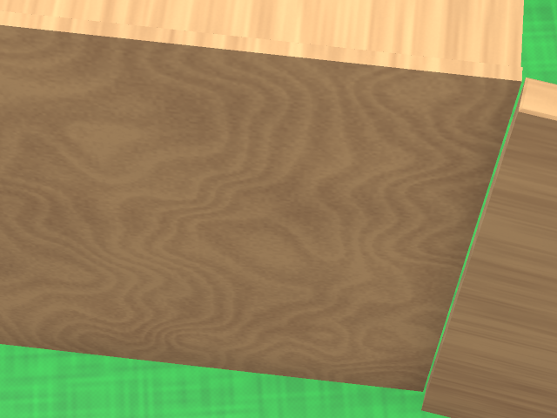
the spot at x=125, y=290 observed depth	72.2 cm
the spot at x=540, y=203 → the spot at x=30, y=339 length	31.9 cm
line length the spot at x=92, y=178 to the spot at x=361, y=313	15.8 cm
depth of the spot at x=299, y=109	55.9 cm
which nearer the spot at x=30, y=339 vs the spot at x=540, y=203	the spot at x=540, y=203
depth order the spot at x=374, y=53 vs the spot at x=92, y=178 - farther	the spot at x=92, y=178
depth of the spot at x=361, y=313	71.6 cm
